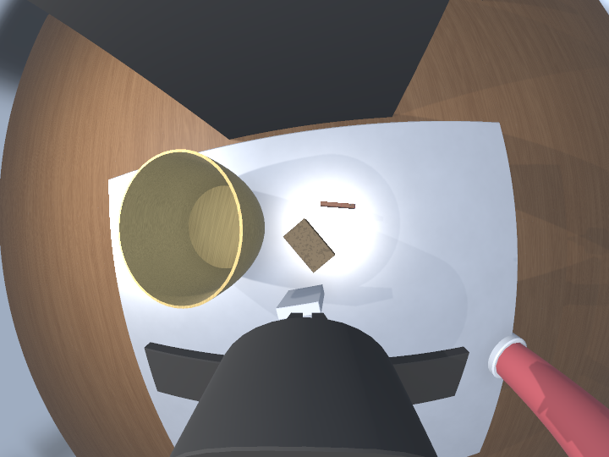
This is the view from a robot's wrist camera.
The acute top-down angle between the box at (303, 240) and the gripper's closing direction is 49°.
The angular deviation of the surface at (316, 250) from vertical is 90°.
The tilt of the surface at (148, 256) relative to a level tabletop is 87°.
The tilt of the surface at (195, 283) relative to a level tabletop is 82°.
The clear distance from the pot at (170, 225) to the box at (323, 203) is 82 millimeters.
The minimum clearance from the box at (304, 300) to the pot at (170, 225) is 58 millimeters.
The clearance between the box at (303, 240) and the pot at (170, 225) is 27 millimeters.
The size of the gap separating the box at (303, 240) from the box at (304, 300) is 25 millimeters.
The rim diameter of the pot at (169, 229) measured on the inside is 173 millimeters.
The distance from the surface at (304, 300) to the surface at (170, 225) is 239 millimeters.
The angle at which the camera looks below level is 83°.
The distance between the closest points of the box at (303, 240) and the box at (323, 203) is 29 millimeters.
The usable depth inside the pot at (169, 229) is 145 millimeters.
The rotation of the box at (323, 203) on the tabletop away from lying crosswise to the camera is 5°.
